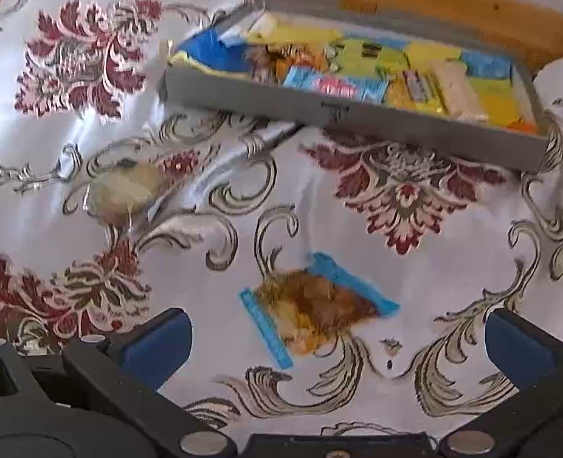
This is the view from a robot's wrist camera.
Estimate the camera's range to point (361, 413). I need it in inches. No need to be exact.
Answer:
9
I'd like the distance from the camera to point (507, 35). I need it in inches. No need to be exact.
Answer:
20
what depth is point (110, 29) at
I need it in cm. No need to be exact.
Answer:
44
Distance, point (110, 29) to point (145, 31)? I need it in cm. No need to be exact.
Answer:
4
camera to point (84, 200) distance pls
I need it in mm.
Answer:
343
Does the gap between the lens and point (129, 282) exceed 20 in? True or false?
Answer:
False
